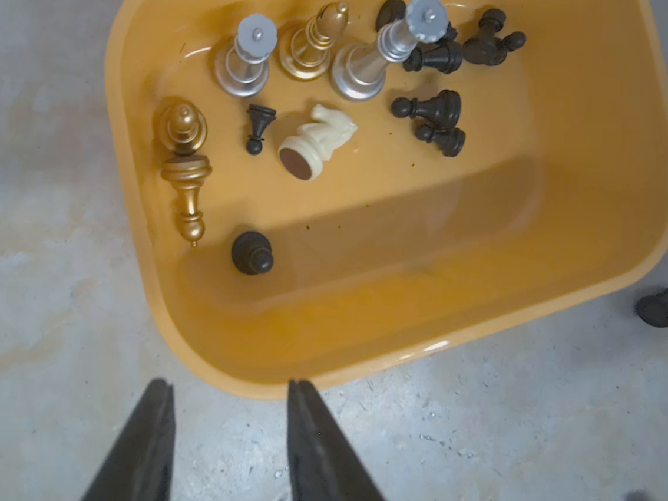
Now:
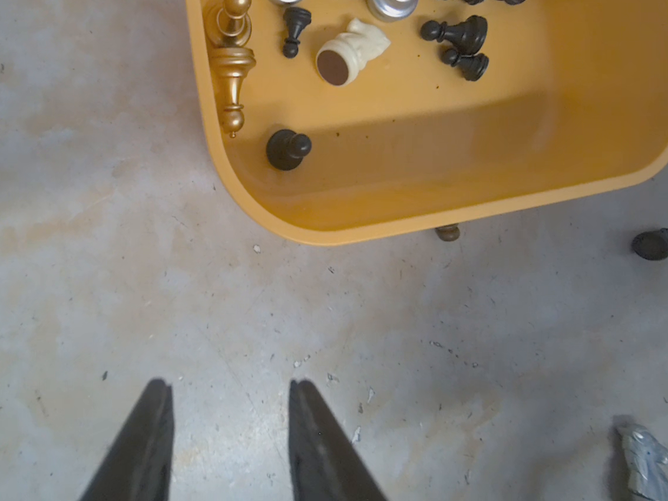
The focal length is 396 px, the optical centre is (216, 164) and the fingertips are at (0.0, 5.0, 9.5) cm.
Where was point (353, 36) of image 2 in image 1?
[316, 127]
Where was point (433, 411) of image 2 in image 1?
out of view
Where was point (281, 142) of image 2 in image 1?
[244, 251]
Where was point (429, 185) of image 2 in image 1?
[410, 276]
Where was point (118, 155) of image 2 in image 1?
[75, 274]
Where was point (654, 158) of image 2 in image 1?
[651, 250]
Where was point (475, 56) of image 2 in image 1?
[450, 132]
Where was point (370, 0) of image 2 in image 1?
[334, 82]
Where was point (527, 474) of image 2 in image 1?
out of view
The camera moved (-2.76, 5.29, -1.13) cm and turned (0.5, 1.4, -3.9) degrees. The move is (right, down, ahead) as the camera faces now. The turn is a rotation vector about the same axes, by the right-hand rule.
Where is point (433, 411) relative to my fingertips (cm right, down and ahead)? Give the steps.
Match in image 1: out of view, so can't triangulate
Estimated depth ≈ 22.7 cm
Right of the camera ≈ 12.5 cm
Down from the camera ≈ 13.2 cm
Offset = (right, down, depth) - fingertips = (12.5, 13.2, 22.7) - (0.0, 5.0, 9.5) = (12.5, 8.2, 13.2) cm
If I closed now, would that point be between the fingertips? no
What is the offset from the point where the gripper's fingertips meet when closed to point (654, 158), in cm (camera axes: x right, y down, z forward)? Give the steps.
Match in image 1: (651, 250)
Lens distortion: small
With the camera's turn undone = (651, 250) rotated by (-0.5, -1.4, 3.9) degrees = (624, 280)
Disparity in y = 280 - 158 = 122 px
Pixels from centre = 280 - 164 = 116 px
Depth = (focal length · move down - pixels from centre · move ahead) / disparity = (396 · 5.29 - 116 · (-1.13)) / 122 = (2094.84 - (-131.08)) / 122 = 2225.92 / 122 = 18.2 cm
Right of the camera = (x - centre x) · depth / focal length = (654 - 216) · 18.2 / 396 = 20.1 cm
Down from the camera = (y - centre y) · depth / focal length = (158 - 164) · 18.2 / 396 = -0.3 cm
Offset = (right, down, depth) - fingertips = (20.1, -0.3, 18.2) - (0.0, 5.0, 9.5) = (20.1, -5.3, 8.7) cm
If I closed now, would that point be between the fingertips? no
